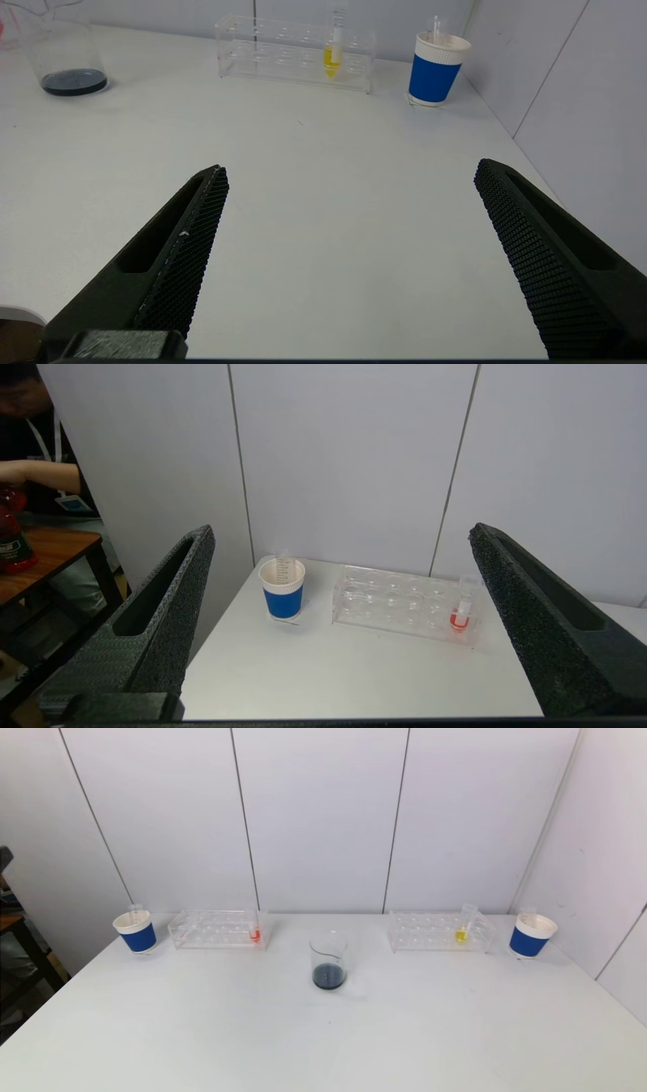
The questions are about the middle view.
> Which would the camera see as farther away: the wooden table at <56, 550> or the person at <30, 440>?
the person
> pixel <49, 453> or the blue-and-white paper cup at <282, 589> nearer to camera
the blue-and-white paper cup at <282, 589>
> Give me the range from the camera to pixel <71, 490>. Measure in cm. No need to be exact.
101 cm
